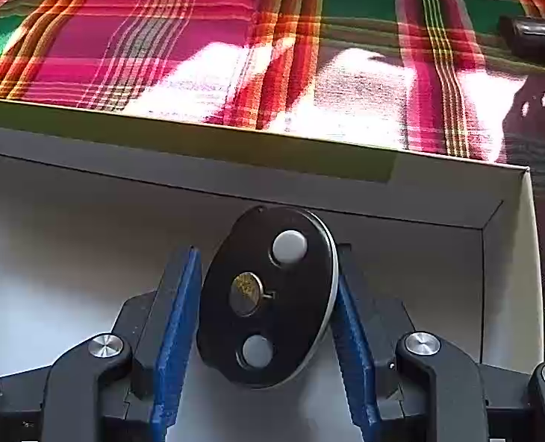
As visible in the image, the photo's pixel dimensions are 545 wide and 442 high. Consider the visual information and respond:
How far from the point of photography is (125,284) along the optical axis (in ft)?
0.448

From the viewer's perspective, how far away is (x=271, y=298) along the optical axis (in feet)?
0.351

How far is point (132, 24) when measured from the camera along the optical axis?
19.8 cm

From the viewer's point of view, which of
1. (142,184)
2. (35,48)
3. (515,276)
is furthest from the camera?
(35,48)

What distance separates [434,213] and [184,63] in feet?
0.388

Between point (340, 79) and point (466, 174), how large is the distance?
76mm

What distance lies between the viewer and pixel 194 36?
0.192 meters

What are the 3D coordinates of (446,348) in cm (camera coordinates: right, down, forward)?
(3.3, 2.5, 8.1)

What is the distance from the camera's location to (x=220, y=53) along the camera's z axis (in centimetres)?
18.5

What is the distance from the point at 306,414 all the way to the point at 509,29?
18.8 cm

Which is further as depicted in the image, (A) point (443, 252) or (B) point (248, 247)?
(A) point (443, 252)

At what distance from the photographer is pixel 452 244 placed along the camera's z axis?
137mm

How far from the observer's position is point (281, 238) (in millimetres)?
110

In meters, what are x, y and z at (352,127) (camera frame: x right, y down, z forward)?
(0.029, -0.034, 0.164)

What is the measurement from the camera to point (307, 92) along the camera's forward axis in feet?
0.562

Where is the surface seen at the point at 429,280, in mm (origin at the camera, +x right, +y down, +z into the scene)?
(47, 19, 132)

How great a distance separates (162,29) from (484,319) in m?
0.179

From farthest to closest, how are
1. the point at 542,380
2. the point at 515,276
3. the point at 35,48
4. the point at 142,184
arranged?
1. the point at 35,48
2. the point at 142,184
3. the point at 515,276
4. the point at 542,380

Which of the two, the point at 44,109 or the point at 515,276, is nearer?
the point at 515,276

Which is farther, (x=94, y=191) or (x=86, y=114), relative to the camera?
(x=94, y=191)

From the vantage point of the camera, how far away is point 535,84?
6.78 inches

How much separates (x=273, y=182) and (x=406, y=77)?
8.0cm

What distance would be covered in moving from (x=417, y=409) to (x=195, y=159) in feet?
0.304
